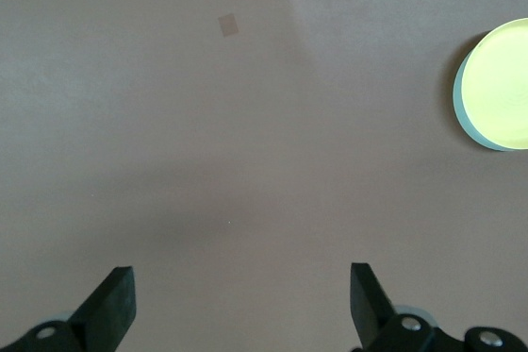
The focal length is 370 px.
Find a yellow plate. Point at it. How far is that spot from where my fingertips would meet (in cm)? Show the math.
Where the fingertips would meet: at (244, 271), depth ≈ 16.4 cm
Yellow plate: at (516, 81), depth ≈ 54.2 cm
Ahead = object depth − fingertip depth = 54.2 − 16.4 = 37.8 cm
Right of the fingertips ≈ 38.3 cm
Down from the fingertips ≈ -14.0 cm
Straight-line distance = √(ahead² + right² + down²) = √(37.8² + 38.3² + (-14.0)²) = 55.6 cm
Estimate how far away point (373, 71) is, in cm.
54.9
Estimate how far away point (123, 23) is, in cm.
54.5
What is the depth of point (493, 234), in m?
0.578
